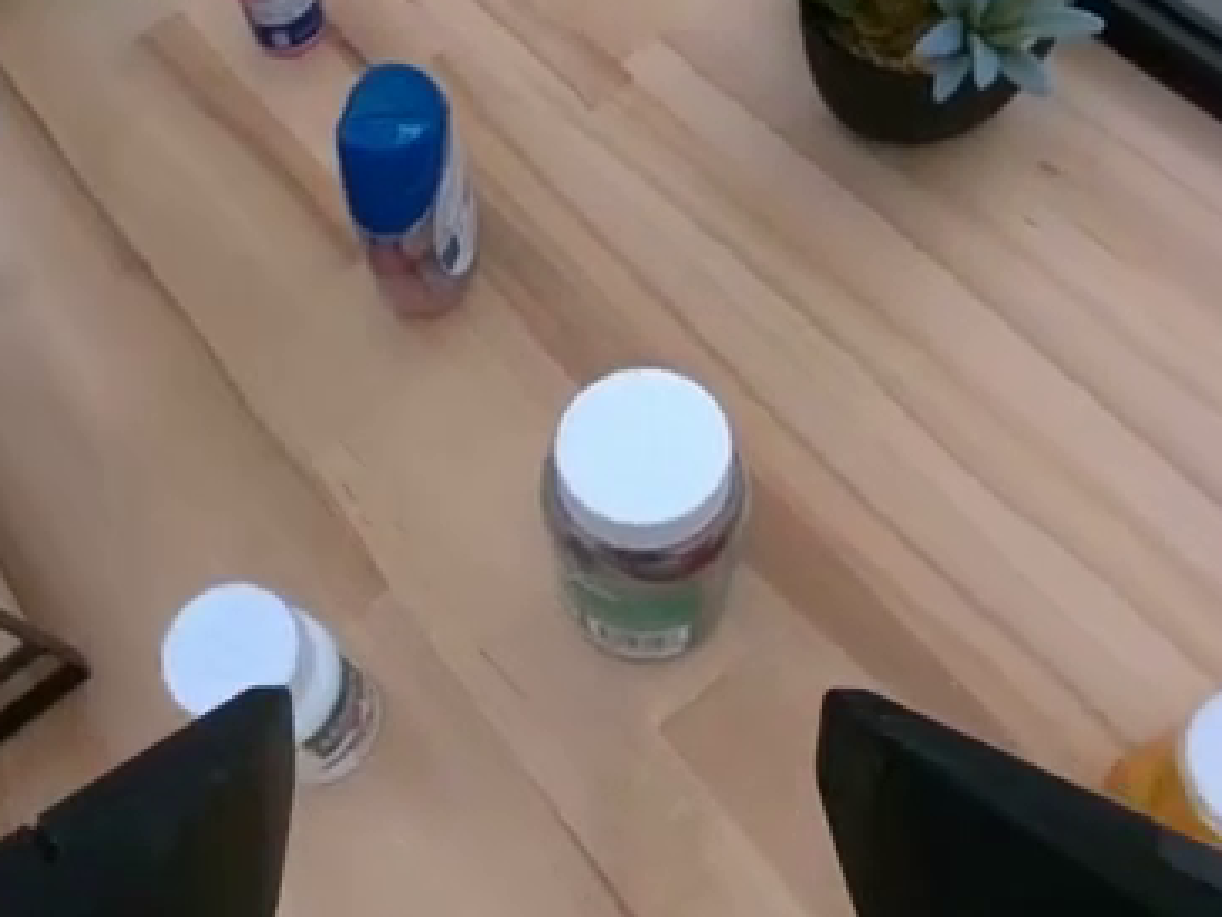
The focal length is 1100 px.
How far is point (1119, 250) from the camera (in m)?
0.434
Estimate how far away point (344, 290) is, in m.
0.488
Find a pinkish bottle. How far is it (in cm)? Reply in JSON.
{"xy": [283, 41], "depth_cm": 53.8}
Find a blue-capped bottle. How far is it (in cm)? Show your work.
Pixel: (401, 159)
Opposite edges: (378, 69), (438, 310)
Size in the image = sqrt((438 - 378)**2 + (310 - 69)**2) = 248 px
Physical size ~ 9.7 cm
Distance = focal length * physical size / size in the image = 1100 * 9.7 / 248 = 43.0 cm
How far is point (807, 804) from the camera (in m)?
0.376
